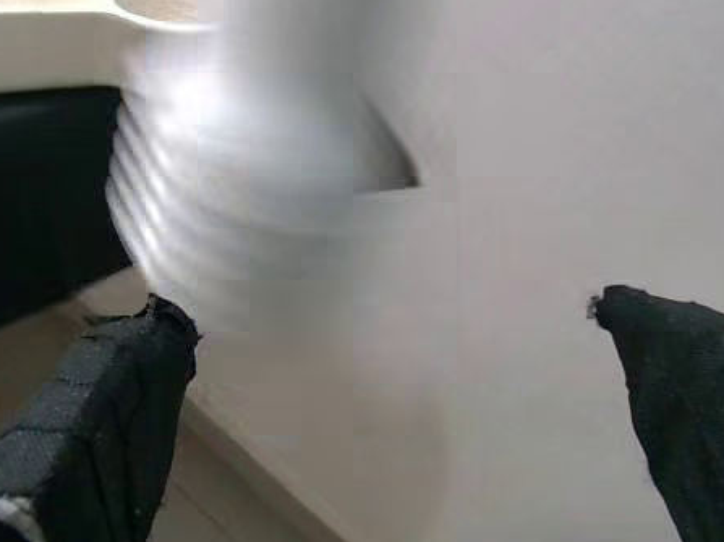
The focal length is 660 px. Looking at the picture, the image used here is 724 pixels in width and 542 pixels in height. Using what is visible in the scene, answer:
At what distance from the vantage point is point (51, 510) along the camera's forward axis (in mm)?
64

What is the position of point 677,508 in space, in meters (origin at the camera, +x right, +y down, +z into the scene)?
(0.040, 0.030, 0.083)

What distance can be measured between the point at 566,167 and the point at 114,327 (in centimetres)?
41.2

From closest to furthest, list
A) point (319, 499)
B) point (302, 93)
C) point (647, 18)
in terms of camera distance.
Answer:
point (302, 93)
point (647, 18)
point (319, 499)

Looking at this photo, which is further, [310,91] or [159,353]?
[310,91]

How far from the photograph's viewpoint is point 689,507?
0.081 metres

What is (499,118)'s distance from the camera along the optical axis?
1.526ft

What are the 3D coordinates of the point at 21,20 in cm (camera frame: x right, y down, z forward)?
(-13.5, -10.0, 25.6)

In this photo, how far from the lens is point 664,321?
3.58 inches

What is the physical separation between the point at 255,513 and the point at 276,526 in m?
0.034

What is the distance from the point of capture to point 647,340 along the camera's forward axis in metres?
0.093

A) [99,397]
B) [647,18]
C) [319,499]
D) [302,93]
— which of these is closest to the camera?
[99,397]

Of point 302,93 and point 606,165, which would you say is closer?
point 302,93

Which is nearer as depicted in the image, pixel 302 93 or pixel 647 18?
pixel 302 93

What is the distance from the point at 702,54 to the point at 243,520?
31.12 inches

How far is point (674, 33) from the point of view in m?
0.381

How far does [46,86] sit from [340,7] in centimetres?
20.3

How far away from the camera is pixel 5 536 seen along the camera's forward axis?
6.2 cm

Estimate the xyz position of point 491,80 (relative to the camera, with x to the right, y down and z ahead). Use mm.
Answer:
(90, -134, 455)

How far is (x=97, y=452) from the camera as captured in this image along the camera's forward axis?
72mm

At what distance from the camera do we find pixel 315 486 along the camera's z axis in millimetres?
869

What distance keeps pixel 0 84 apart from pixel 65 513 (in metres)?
0.255
